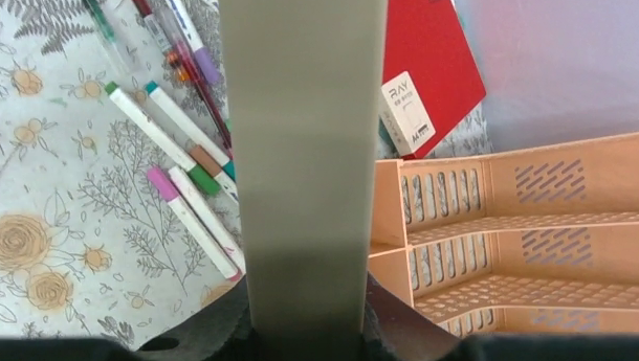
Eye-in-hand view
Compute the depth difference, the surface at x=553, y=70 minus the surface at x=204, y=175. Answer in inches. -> 7.6
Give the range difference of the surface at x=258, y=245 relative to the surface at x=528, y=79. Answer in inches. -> -21.0
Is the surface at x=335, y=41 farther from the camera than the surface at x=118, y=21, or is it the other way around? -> surface at x=118, y=21
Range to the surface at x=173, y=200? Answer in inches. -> 14.8
